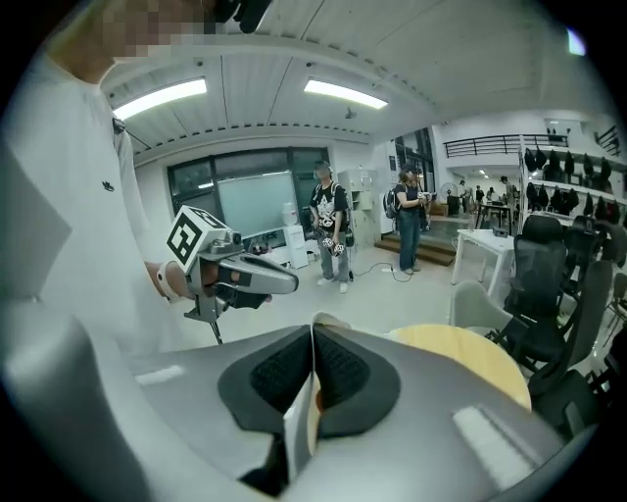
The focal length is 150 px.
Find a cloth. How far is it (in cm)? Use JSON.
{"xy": [327, 203], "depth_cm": 176.5}
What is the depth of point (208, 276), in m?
0.17
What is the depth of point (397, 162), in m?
3.86
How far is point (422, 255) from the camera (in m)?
2.41
